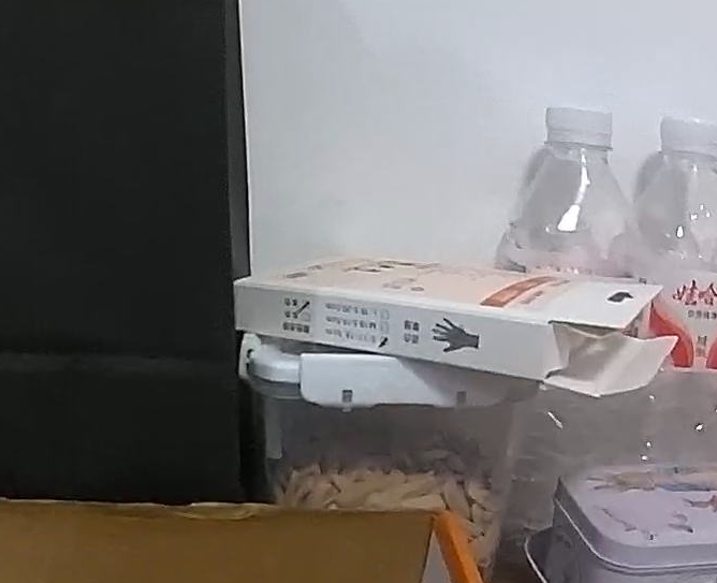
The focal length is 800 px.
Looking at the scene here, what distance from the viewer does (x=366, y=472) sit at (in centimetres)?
30.9

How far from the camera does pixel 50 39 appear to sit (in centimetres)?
25.8

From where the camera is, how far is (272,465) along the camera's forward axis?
0.307 metres

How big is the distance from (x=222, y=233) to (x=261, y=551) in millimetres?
118

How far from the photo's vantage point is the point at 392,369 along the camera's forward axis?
0.285 metres

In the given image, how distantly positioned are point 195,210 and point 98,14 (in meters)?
0.078

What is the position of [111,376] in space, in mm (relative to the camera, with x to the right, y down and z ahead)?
(-90, 30, 279)

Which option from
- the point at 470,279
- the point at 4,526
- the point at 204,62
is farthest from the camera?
the point at 470,279

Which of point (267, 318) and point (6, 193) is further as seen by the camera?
point (267, 318)

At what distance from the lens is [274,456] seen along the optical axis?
0.307 m

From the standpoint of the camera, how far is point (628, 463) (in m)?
0.364

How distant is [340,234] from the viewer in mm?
394

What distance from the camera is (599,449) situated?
0.362 m

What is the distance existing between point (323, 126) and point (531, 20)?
0.389ft

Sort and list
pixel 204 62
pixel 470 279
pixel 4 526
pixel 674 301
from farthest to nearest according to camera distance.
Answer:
pixel 674 301 > pixel 470 279 > pixel 4 526 > pixel 204 62

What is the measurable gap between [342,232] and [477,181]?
72 mm

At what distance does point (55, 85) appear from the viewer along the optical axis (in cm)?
26.1

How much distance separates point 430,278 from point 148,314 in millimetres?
115

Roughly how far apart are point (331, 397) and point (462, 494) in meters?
0.071

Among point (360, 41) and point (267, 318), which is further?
point (360, 41)

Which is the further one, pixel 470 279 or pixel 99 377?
pixel 470 279

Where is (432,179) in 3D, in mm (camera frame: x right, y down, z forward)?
(37, -55, 393)

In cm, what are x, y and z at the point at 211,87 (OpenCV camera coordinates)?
(-4.7, -6.9, 25.8)
